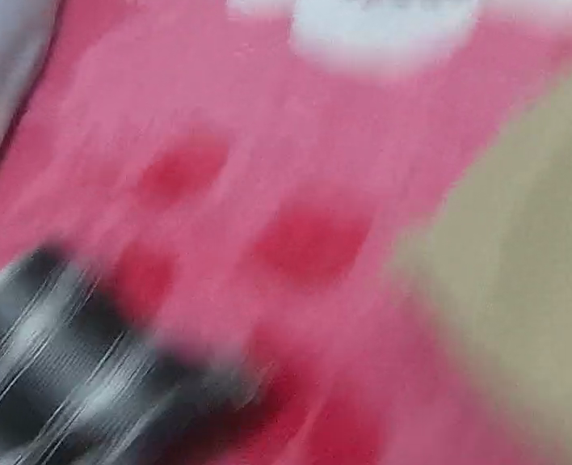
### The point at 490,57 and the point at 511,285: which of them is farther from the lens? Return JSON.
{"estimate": "point at 490,57"}

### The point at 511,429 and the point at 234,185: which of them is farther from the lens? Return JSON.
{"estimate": "point at 234,185"}

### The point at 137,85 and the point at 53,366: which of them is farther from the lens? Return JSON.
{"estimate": "point at 137,85"}

